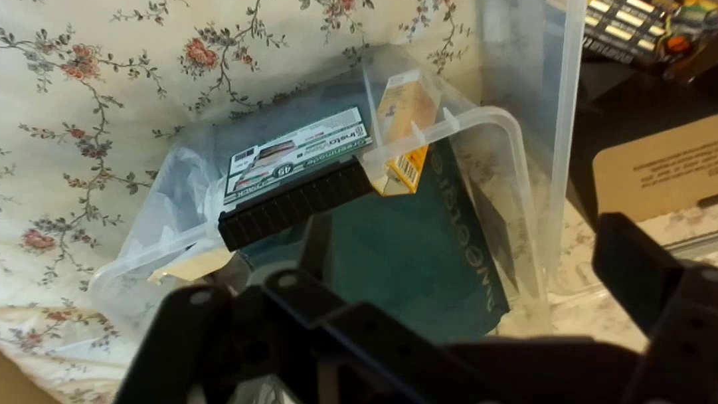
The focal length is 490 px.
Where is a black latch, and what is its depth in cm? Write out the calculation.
Position in the image: (293, 202)
Edges: (220, 234), (364, 172)
Size in pixels = √((364 - 220)² + (234 - 172)²) = 157 px
Actual size ≈ 12.5 cm
Distance = focal length · actual size / size in pixels = 490 · 12.5 / 157 = 39.0 cm
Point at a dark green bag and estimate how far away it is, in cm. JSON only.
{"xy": [406, 258], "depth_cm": 52.4}
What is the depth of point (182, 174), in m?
0.557
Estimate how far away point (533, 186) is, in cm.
49.7
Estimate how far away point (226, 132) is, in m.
0.591
